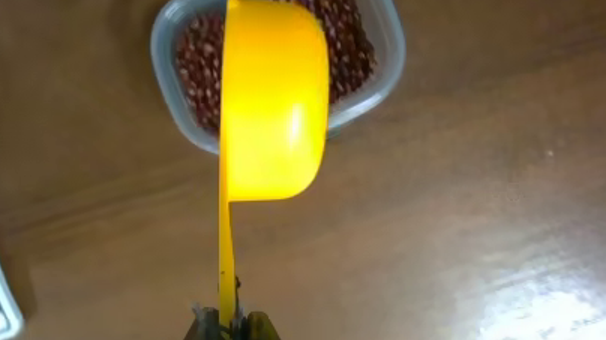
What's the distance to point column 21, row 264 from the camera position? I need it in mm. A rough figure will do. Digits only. 394
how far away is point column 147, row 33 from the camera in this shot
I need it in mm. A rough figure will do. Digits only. 389
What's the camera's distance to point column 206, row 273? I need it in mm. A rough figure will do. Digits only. 401
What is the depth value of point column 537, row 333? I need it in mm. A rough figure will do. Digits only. 416
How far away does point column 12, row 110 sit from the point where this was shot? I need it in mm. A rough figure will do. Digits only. 387
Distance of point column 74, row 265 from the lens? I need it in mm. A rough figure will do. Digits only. 396
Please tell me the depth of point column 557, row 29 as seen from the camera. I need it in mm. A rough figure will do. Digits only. 403
